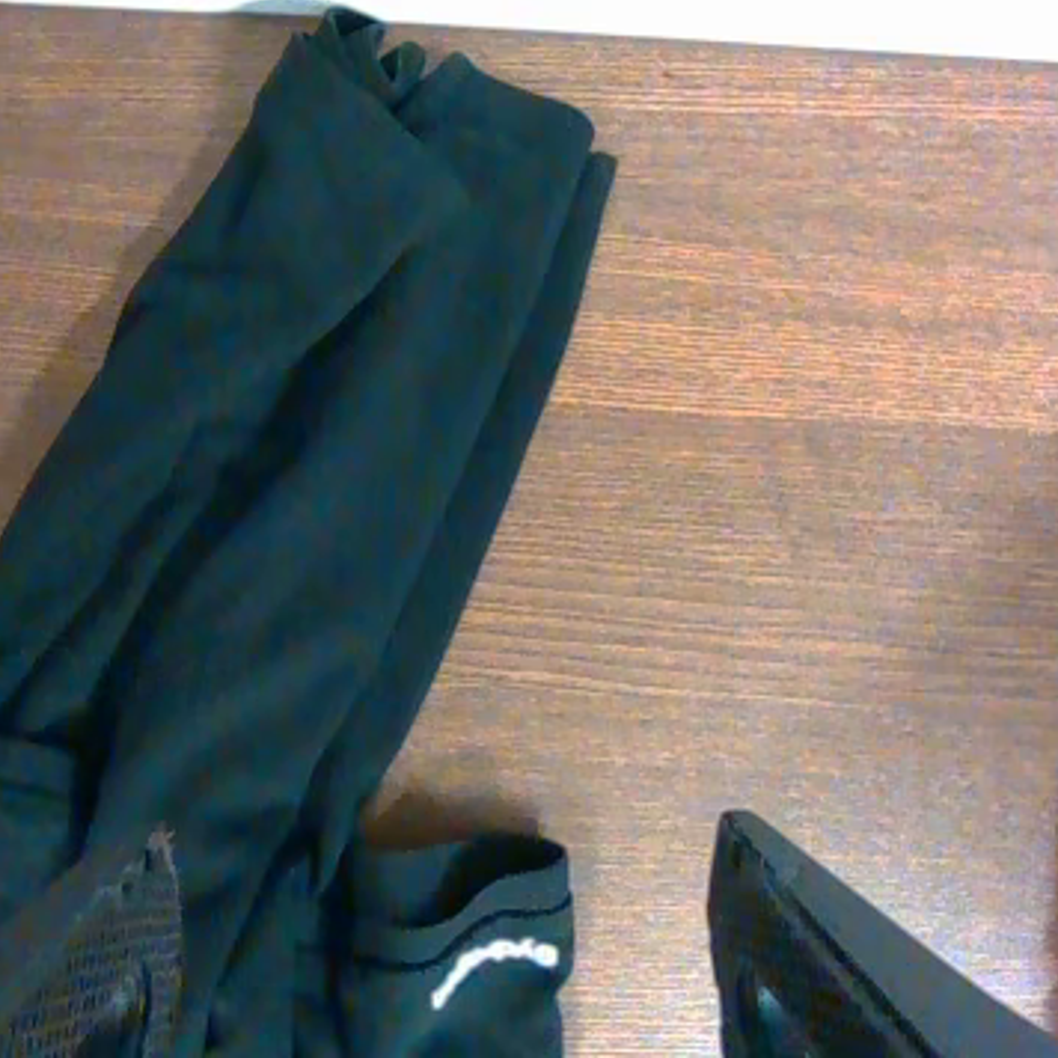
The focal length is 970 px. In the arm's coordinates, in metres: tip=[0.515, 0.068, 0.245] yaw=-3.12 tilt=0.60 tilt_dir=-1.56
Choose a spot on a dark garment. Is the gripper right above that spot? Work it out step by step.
Dark garment: pixel (206, 625)
Going straight down, the gripper lands at: (441, 718)
Error right in the picture ~ -0.079 m
Error up in the picture ~ 0.032 m
Picture right, in the arm's axes = (cos(yaw), sin(yaw)) = (cos(-3.12), sin(-3.12)) = (-1.000, -0.022)
Picture up, in the arm's axes = (-sin(yaw), cos(yaw)) = (0.022, -1.000)
Move = error right * picture right + error up * picture up = -0.079 * (-1.000, -0.022) + 0.032 * (0.022, -1.000) = (0.080, -0.030) m
New position = tip + move = (0.515, 0.068) + (0.080, -0.030) = (0.595, 0.038) m
Length of the move = sqrt(0.080**2 + (-0.030)**2) = 0.085 m
Lined up (within 0.02 m)? 0.085 >= 0.02, so no
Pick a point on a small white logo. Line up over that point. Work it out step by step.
Small white logo: pixel (503, 949)
Going straight down, the gripper lands at: (441, 718)
Error right in the picture ~ 0.021 m
Error up in the picture ~ -0.074 m
Picture right, in the arm's axes = (cos(yaw), sin(yaw)) = (cos(-3.12), sin(-3.12)) = (-1.000, -0.022)
Picture up, in the arm's axes = (-sin(yaw), cos(yaw)) = (0.022, -1.000)
Move = error right * picture right + error up * picture up = 0.021 * (-1.000, -0.022) + (-0.074) * (0.022, -1.000) = (-0.023, 0.074) m
New position = tip + move = (0.515, 0.068) + (-0.023, 0.074) = (0.492, 0.142) m
Length of the move = sqrt((-0.023)**2 + 0.074**2) = 0.077 m
Lined up to begin with (within 0.02 m)? 0.077 >= 0.02, so no
